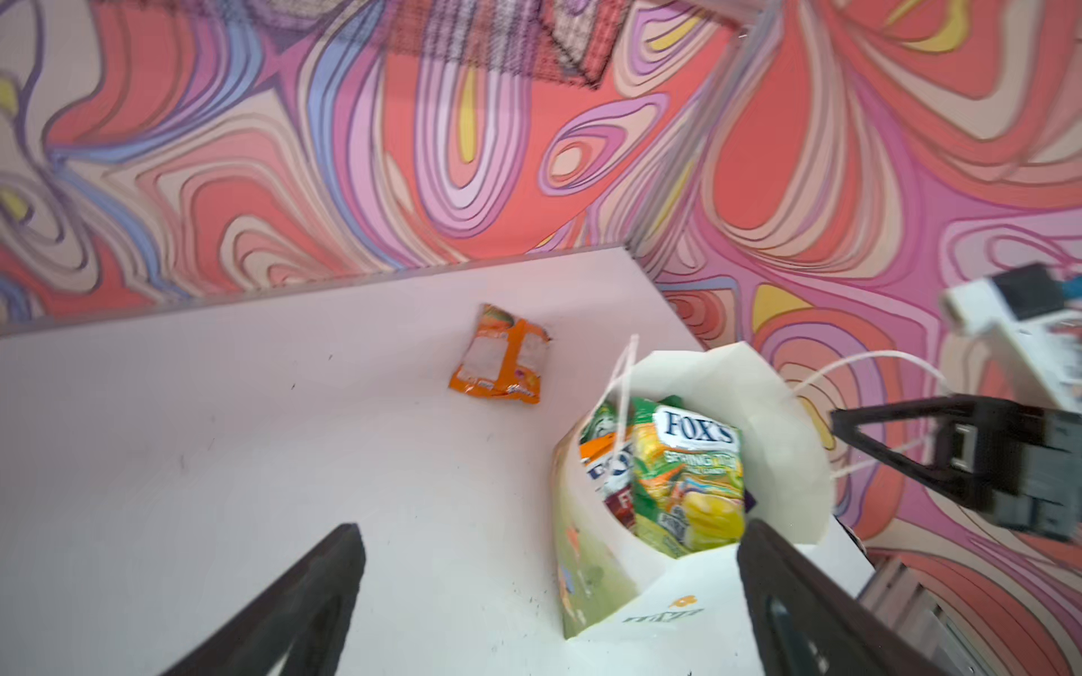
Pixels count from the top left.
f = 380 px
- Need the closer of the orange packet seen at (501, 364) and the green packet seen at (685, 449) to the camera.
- The green packet is closer.
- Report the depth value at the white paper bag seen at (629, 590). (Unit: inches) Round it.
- About 11 inches.
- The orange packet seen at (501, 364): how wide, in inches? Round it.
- About 5 inches across.
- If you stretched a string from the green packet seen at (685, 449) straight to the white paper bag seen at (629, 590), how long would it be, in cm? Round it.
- About 12 centimetres, straight-line.
